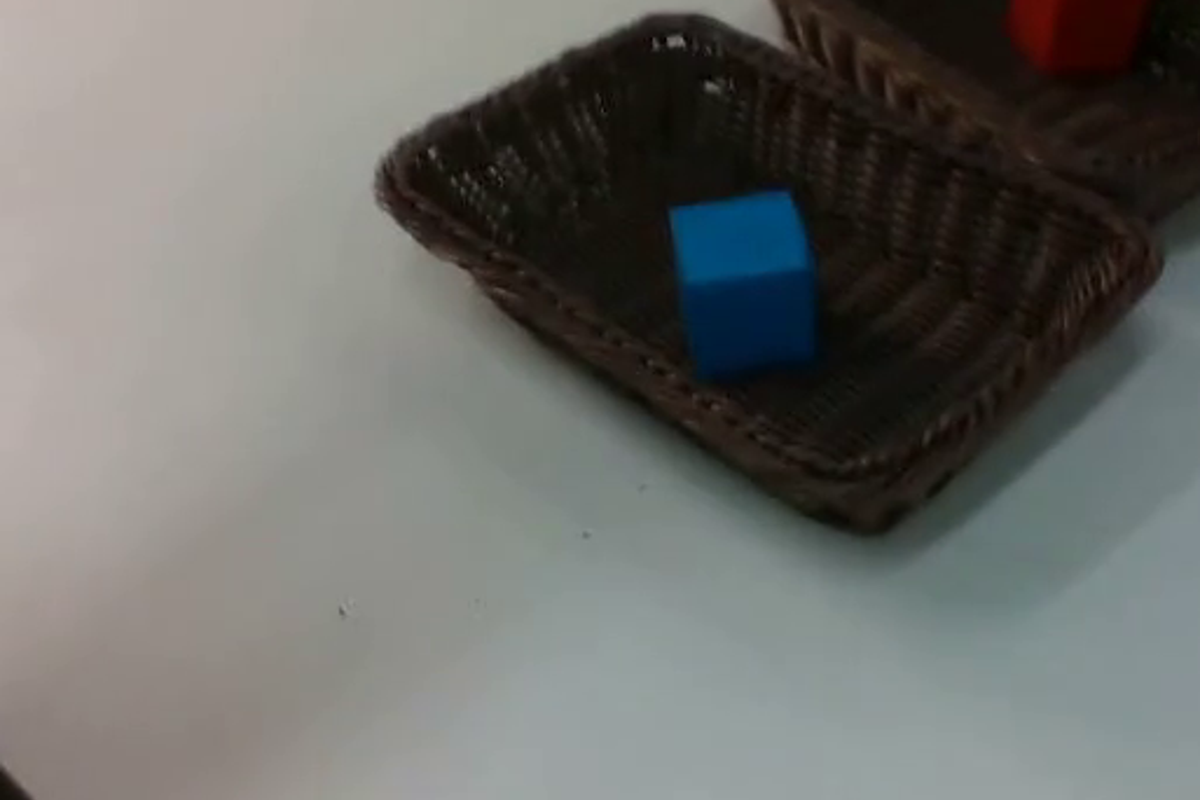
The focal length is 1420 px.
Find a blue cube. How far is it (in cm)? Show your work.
Pixel: (745, 270)
Edges: (732, 200), (761, 369)
Apparent size = sqrt((761 - 732)**2 + (369 - 200)**2) = 171 px
Actual size ~ 6.7 cm
Depth = focal length * actual size / apparent size = 1420 * 6.7 / 171 = 55.6 cm
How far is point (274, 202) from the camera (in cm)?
69.2
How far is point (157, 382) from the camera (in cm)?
60.5
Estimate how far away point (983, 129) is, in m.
0.603
